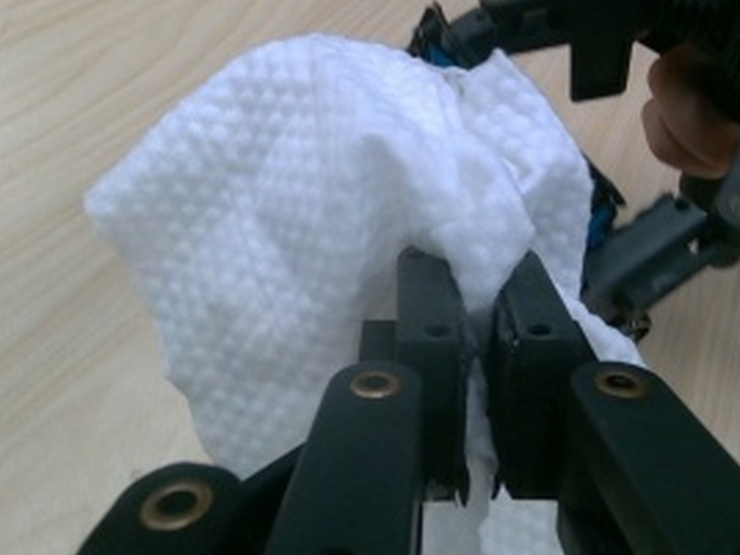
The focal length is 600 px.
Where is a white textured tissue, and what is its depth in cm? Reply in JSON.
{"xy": [346, 153], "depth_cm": 9.6}
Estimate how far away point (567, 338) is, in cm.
7.4
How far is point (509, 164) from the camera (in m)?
0.100
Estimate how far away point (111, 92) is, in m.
0.264
